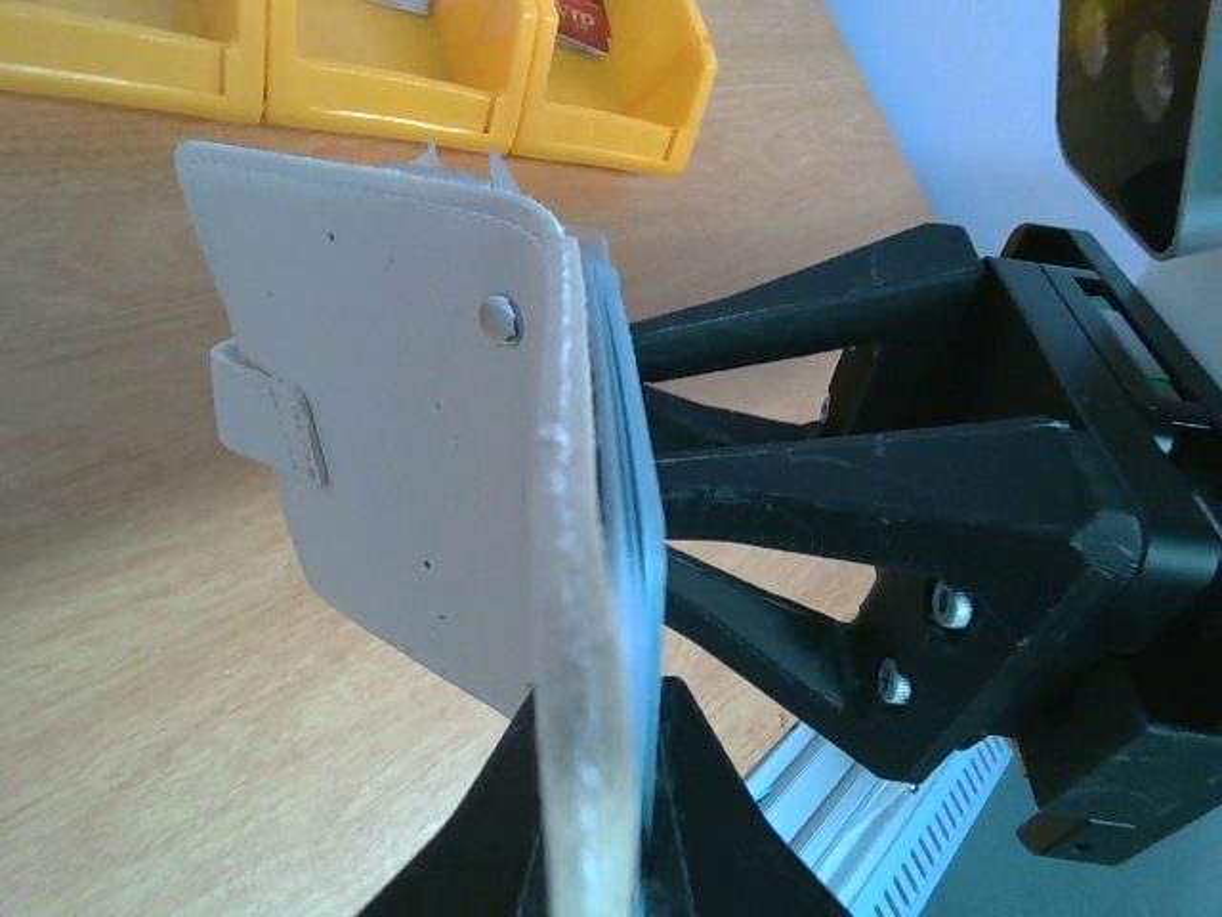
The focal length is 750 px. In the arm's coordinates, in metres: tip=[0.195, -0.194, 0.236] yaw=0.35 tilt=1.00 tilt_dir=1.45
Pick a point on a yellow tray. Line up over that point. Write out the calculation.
Yellow tray: at (325, 85)
Going straight down, the gripper lands at: (256, 741)
Offset right in the picture: about -0.028 m, ignoring height (the point only appears right of the landing spot because of the viewpoint)
Offset up in the picture: about 0.261 m
Picture right, in the arm's axes = (cos(yaw), sin(yaw)) = (cos(0.35), sin(0.35)) = (0.939, 0.343)
Picture up, in the arm's axes = (-sin(yaw), cos(yaw)) = (-0.343, 0.939)
Move = offset right * picture right + offset up * picture up = -0.028 * (0.939, 0.343) + 0.261 * (-0.343, 0.939) = (-0.116, 0.235) m
New position = tip + move = (0.195, -0.194) + (-0.116, 0.235) = (0.079, 0.041) m
Length of the move = sqrt((-0.116)^2 + 0.235^2) = 0.262 m
Lined up to begin with (within 0.02 m)? 0.262 >= 0.02, so no
